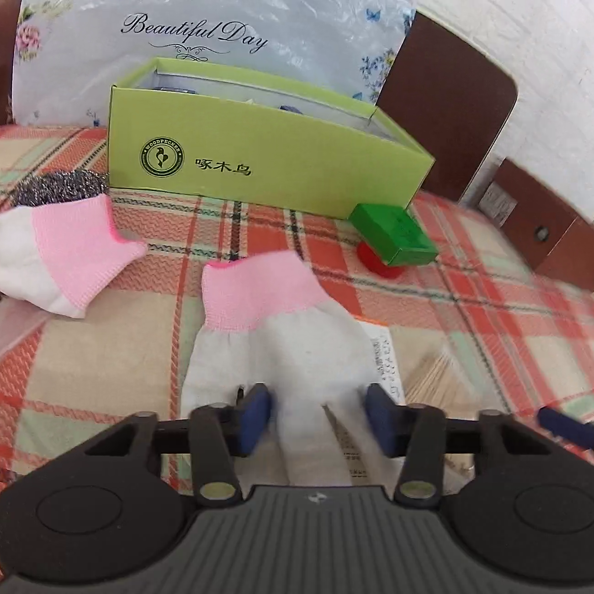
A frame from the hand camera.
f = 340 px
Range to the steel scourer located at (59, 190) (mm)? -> The camera is 163 mm from the steel scourer located at (59, 190).
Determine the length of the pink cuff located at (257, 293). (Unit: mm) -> It comes to about 67 mm.
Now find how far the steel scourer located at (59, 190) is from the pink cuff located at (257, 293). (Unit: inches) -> roughly 6.0 in
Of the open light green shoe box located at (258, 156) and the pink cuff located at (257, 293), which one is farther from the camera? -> It's the open light green shoe box.
